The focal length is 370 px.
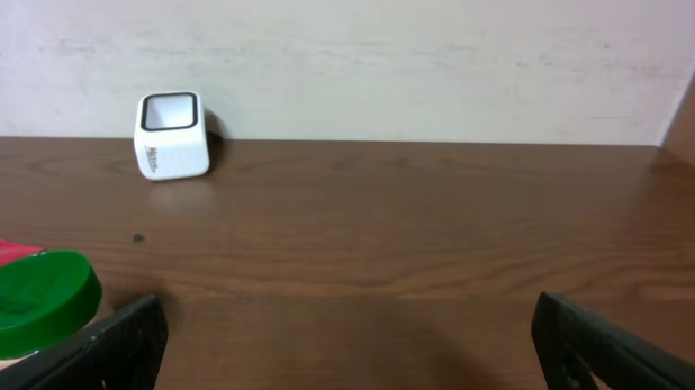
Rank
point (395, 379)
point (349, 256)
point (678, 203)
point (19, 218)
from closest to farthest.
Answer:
1. point (395, 379)
2. point (349, 256)
3. point (19, 218)
4. point (678, 203)

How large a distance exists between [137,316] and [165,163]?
0.437 metres

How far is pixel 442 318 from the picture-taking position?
29.9cm

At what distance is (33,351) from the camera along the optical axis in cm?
19.4

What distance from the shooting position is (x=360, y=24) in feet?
1.719

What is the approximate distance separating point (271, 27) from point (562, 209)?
0.461 m

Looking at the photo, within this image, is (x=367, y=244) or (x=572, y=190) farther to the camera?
(x=572, y=190)

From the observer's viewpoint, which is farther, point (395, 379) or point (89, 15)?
point (89, 15)

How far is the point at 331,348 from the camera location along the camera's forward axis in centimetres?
27.1

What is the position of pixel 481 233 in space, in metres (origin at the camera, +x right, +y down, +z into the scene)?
(0.147, 0.042, 0.399)

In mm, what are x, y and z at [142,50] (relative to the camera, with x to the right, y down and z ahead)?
(-307, -217, 539)

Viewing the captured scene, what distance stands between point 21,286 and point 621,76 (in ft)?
2.457

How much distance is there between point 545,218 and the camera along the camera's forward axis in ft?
1.404

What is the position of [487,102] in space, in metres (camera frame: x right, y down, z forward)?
(0.224, -0.147, 0.584)

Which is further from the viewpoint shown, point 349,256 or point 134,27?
point 134,27

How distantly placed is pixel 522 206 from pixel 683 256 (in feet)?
0.516

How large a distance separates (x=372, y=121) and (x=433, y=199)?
20.0 centimetres

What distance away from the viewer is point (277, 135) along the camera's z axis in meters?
0.611

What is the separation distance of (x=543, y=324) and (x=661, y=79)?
68.2 centimetres

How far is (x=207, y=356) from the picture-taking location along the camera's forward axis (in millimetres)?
263

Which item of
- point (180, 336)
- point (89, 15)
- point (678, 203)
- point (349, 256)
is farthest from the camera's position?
point (89, 15)

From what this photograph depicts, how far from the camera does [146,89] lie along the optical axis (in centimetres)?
56.9

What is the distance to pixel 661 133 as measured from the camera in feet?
2.008
